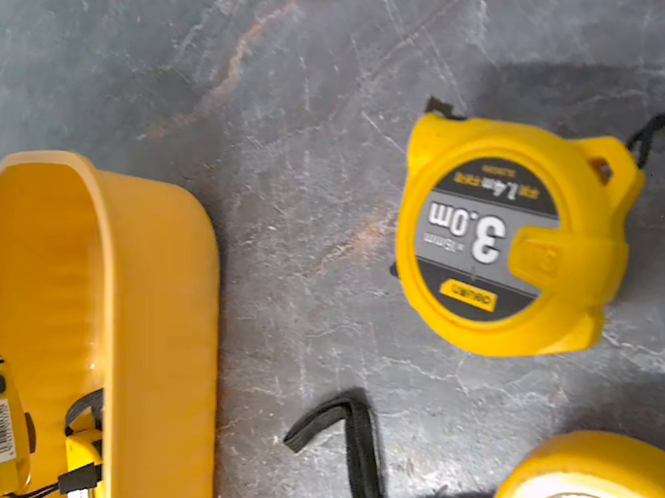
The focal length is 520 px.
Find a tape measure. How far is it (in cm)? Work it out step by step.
Location: (510, 240)
Opposite edges: (400, 215), (625, 262)
Span in pixels = √((625 − 400)² + (262 − 215)²) = 230 px
Real span ≈ 5.9 cm
Distance = focal length × real span / span in pixels = 520 × 5.9 / 230 = 13.3 cm
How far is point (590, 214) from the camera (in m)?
0.121
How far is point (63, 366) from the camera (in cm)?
34.5
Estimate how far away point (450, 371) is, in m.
0.181
